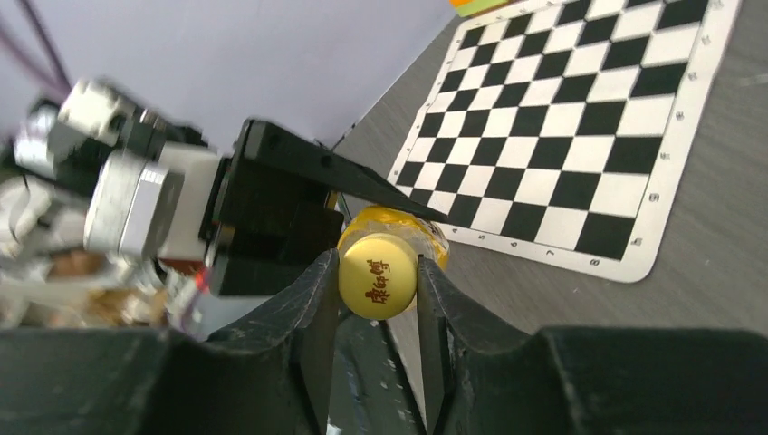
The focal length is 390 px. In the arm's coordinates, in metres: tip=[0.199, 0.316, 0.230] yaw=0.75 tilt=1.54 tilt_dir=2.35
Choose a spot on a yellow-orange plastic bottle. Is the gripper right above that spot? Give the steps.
Yellow-orange plastic bottle: pixel (366, 272)
Where the gripper would land: (585, 379)
Error right in the picture ≈ 0.013 m, after correcting for the viewing angle (in raw pixels, the point is left of the landing spot)
Error up in the picture ≈ -0.018 m, after correcting for the viewing angle (in raw pixels, the point is above the landing spot)
Picture right, in the arm's axes = (cos(yaw), sin(yaw)) = (cos(0.75), sin(0.75)) = (0.732, 0.682)
Picture up, in the arm's axes = (-sin(yaw), cos(yaw)) = (-0.682, 0.732)
Move = error right × picture right + error up × picture up = 0.013 × (0.732, 0.682) + (-0.018) × (-0.682, 0.732) = (0.022, -0.004) m
Target = tip + move = (0.199, 0.316) + (0.022, -0.004) = (0.221, 0.312) m
Length of the move = √(0.022² + (-0.004)²) = 0.022 m
Lined up (within 0.02 m)? 0.022 ≥ 0.02, so no
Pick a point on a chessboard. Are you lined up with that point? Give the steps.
Chessboard: pixel (545, 149)
Where the gripper would land: (585, 379)
Error right in the picture ≈ 0.027 m, after correcting for the viewing angle (in raw pixels, the point is left of the landing spot)
Error up in the picture ≈ 0.209 m
Picture right, in the arm's axes = (cos(yaw), sin(yaw)) = (cos(0.75), sin(0.75)) = (0.732, 0.682)
Picture up, in the arm's axes = (-sin(yaw), cos(yaw)) = (-0.682, 0.732)
Move = error right × picture right + error up × picture up = 0.027 × (0.732, 0.682) + 0.209 × (-0.682, 0.732) = (-0.123, 0.171) m
Target = tip + move = (0.199, 0.316) + (-0.123, 0.171) = (0.076, 0.487) m
Length of the move = √((-0.123)² + 0.171²) = 0.211 m
Lined up (within 0.02 m)? 0.211 ≥ 0.02, so no
